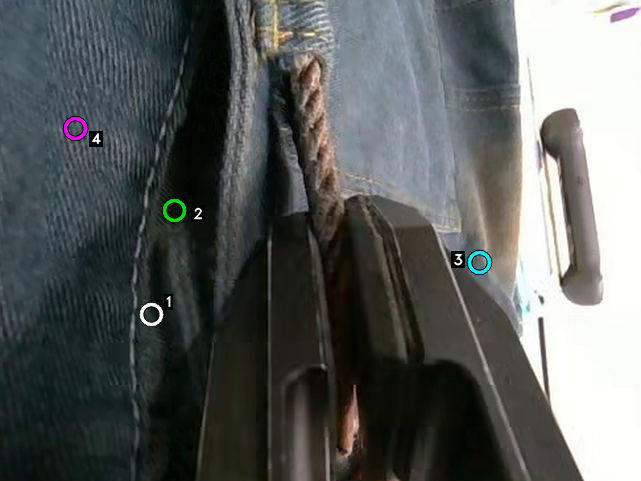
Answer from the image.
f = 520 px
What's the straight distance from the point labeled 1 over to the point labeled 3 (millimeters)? 257mm
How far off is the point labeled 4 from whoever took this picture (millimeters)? 80mm
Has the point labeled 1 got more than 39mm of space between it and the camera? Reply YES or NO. YES
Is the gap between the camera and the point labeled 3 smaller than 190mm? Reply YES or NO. NO
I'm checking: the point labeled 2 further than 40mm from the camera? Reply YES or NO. YES
